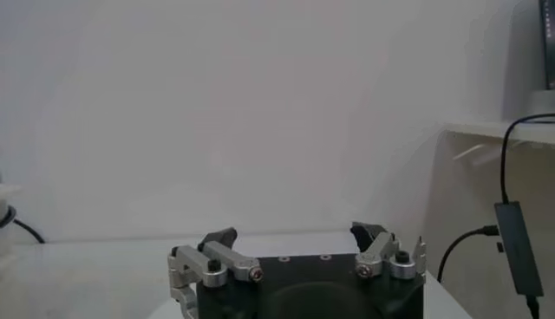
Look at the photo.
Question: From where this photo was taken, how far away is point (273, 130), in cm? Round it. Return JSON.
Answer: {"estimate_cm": 56}

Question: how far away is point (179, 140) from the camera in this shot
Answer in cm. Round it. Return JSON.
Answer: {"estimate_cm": 56}

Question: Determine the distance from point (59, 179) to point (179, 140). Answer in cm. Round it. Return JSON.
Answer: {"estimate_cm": 26}

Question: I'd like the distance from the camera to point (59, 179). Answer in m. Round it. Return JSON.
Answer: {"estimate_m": 0.58}

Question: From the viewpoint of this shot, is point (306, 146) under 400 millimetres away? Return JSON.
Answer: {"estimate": false}

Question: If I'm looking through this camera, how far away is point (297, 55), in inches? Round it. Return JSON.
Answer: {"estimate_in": 21}

